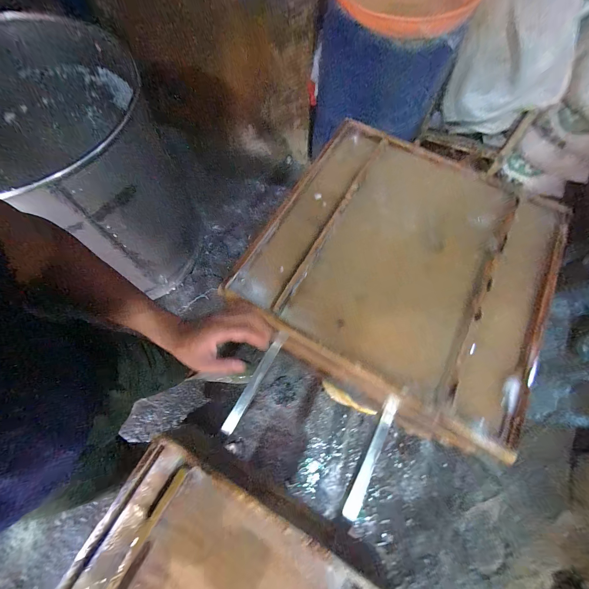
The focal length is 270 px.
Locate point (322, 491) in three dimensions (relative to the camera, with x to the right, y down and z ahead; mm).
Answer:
(121, 849, 1149)

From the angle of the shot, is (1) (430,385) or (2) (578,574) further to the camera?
(2) (578,574)

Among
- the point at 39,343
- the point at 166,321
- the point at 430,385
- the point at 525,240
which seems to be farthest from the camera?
the point at 525,240

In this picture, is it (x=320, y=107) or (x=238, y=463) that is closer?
(x=238, y=463)

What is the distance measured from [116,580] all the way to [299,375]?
872mm

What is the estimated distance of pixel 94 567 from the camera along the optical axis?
19.03 inches

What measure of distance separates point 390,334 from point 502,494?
3.945 ft

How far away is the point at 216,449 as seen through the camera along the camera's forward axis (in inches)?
44.59

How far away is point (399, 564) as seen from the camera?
3.469ft

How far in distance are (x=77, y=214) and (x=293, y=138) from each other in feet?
4.057

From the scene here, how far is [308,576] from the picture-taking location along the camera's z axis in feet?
1.562

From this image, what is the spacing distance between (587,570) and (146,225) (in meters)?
2.078

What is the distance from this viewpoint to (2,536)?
99.2 cm

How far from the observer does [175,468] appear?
540mm

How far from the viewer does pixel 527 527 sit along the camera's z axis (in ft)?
3.549

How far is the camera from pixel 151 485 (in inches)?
21.11

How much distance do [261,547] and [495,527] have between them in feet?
3.898

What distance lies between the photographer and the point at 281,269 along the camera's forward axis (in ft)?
1.718

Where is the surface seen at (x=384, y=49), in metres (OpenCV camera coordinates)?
(0.323, -0.878, 0.957)

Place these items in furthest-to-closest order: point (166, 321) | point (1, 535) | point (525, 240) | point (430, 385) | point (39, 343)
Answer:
point (1, 535) > point (525, 240) > point (39, 343) > point (430, 385) > point (166, 321)

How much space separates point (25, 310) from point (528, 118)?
189.4 centimetres

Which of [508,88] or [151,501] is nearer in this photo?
[151,501]

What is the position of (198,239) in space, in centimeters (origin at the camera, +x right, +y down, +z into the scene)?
(-44.7, -25.4, 124.5)
